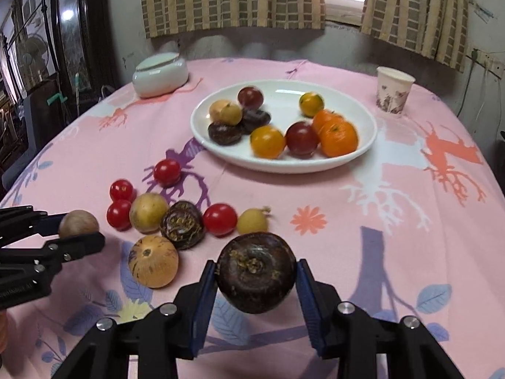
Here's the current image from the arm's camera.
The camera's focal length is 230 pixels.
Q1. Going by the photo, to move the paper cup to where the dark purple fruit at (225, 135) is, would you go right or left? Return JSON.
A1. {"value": "left"}

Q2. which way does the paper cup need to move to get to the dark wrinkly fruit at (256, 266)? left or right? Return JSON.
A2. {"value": "left"}

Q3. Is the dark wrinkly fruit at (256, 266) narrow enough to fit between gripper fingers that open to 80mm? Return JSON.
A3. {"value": true}

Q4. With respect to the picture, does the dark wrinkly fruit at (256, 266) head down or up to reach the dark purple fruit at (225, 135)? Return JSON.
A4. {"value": "up"}

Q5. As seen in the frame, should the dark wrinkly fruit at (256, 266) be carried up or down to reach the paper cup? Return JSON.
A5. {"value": "up"}

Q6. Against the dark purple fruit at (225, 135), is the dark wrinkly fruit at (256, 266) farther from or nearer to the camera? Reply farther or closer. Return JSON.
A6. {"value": "closer"}

